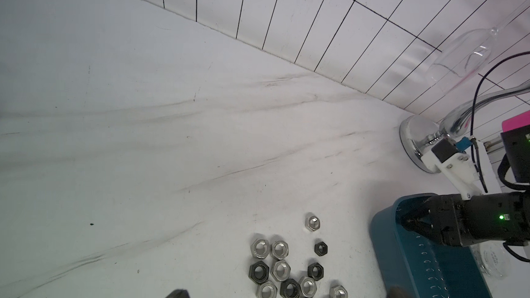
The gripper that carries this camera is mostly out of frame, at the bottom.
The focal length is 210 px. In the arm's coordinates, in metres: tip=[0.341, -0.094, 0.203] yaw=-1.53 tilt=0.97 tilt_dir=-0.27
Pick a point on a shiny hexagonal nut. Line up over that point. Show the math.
Shiny hexagonal nut: pixel (338, 294)
Where the gripper would land: (219, 286)
Error right in the image ~ 0.171 m
Error up in the image ~ -0.011 m
Image right, in the arm's axes = (cos(yaw), sin(yaw)) = (cos(-1.53), sin(-1.53)) = (0.041, -0.999)
Image up, in the arm's axes = (-sin(yaw), cos(yaw)) = (0.999, 0.041)
Move = error right * image right + error up * image up = 0.171 * (0.041, -0.999) + (-0.011) * (0.999, 0.041) = (-0.004, -0.171) m
Target = tip + move = (0.341, -0.094) + (-0.004, -0.171) = (0.337, -0.265) m
Length of the move = sqrt((-0.004)**2 + (-0.171)**2) = 0.171 m
Lined up to begin with (within 0.02 m)? 0.171 >= 0.02, so no
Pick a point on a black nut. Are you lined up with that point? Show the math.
Black nut: pixel (258, 265)
Where the gripper would land: (219, 286)
Error right in the image ~ 0.046 m
Error up in the image ~ 0.021 m
Image right, in the arm's axes = (cos(yaw), sin(yaw)) = (cos(-1.53), sin(-1.53)) = (0.041, -0.999)
Image up, in the arm's axes = (-sin(yaw), cos(yaw)) = (0.999, 0.041)
Move = error right * image right + error up * image up = 0.046 * (0.041, -0.999) + 0.021 * (0.999, 0.041) = (0.023, -0.045) m
Target = tip + move = (0.341, -0.094) + (0.023, -0.045) = (0.364, -0.139) m
Length of the move = sqrt(0.023**2 + (-0.045)**2) = 0.051 m
Lined up (within 0.02 m)? 0.051 >= 0.02, so no
